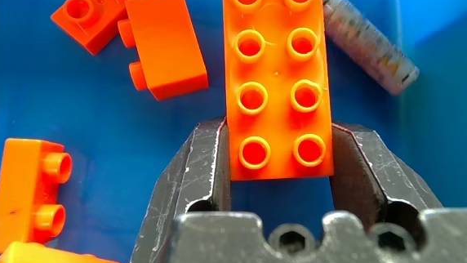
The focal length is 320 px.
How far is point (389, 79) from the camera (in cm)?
12.6
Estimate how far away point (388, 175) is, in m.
0.07
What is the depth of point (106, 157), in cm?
11.8
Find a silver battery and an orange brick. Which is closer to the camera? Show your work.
Silver battery: pixel (351, 30), depth ≈ 12.2 cm
Orange brick: pixel (277, 82), depth ≈ 9.3 cm
Comparison: 9.3 < 12.2
Closer: orange brick
